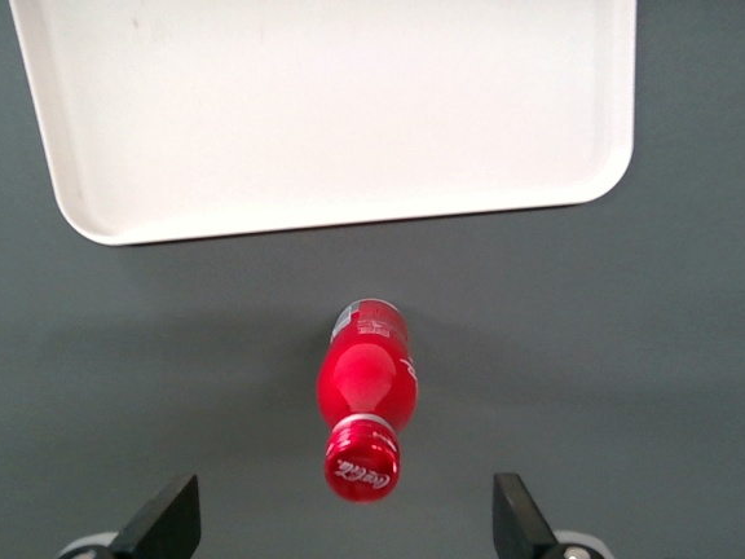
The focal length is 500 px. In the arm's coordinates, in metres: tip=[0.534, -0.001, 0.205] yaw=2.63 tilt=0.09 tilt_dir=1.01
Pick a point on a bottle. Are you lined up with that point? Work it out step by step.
Bottle: at (367, 382)
Going straight down, the gripper lands at: (345, 446)
Error right in the image ≈ 0.007 m
Error up in the image ≈ 0.006 m
Image right, in the arm's axes = (cos(yaw), sin(yaw)) = (cos(2.63), sin(2.63)) = (-0.872, 0.490)
Image up, in the arm's axes = (-sin(yaw), cos(yaw)) = (-0.490, -0.872)
Move = error right × image right + error up × image up = 0.007 × (-0.872, 0.490) + 0.006 × (-0.490, -0.872) = (-0.009, -0.002) m
Target = tip + move = (0.534, -0.001) + (-0.009, -0.002) = (0.525, -0.003) m
Length of the move = √((-0.009)² + (-0.002)²) = 0.009 m
Lined up (within 0.02 m)? 0.009 < 0.02, so yes
